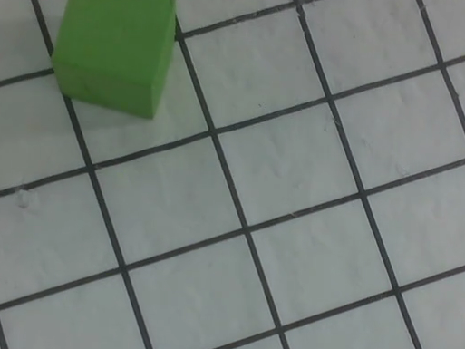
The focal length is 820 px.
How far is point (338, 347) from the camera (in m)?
0.308
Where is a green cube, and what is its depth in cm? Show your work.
Pixel: (117, 32)
Opposite edges: (60, 29), (169, 59)
Apparent size = sqrt((169 - 60)^2 + (59 - 29)^2) = 113 px
Physical size: about 3.8 cm
Depth = focal length * physical size / apparent size = 820 * 3.8 / 113 = 27.6 cm
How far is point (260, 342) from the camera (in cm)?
30.5
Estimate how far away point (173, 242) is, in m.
0.308
